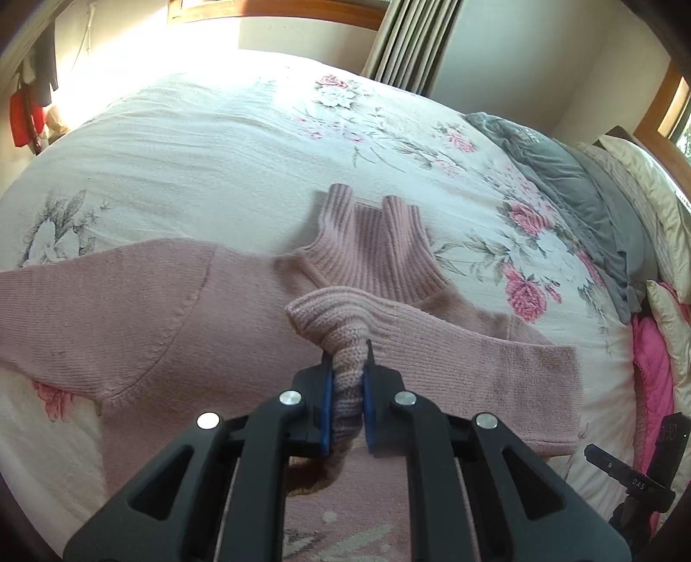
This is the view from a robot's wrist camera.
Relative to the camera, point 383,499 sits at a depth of 17.9 centimeters.
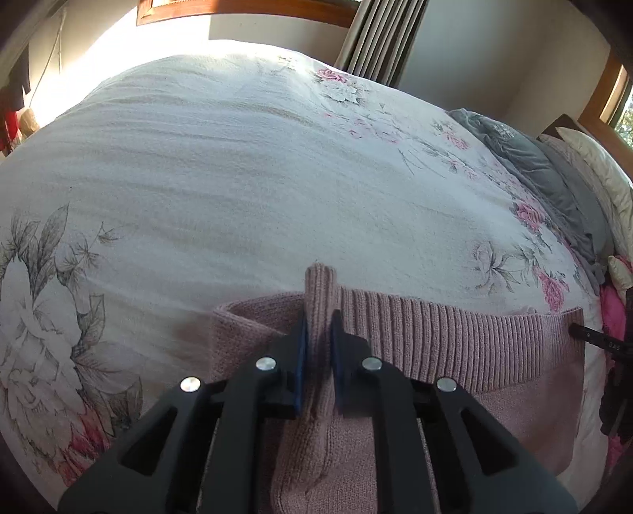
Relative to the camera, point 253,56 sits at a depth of 46.2 centimeters.
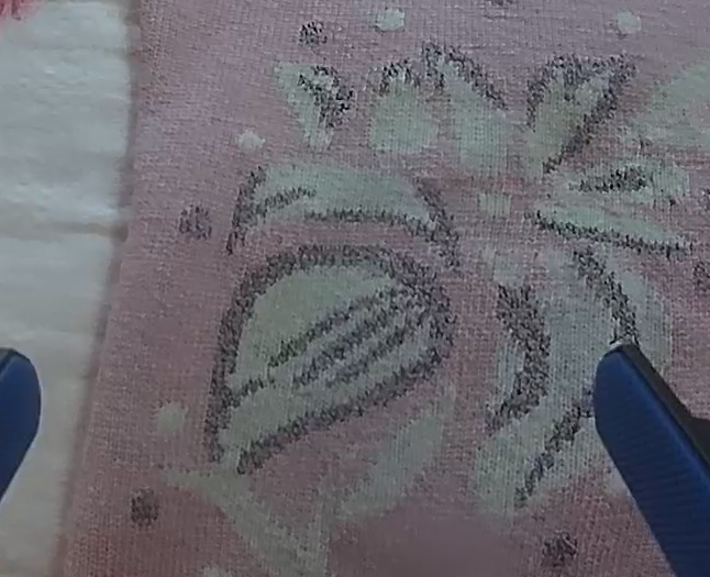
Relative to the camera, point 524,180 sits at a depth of 24.8 centimeters.
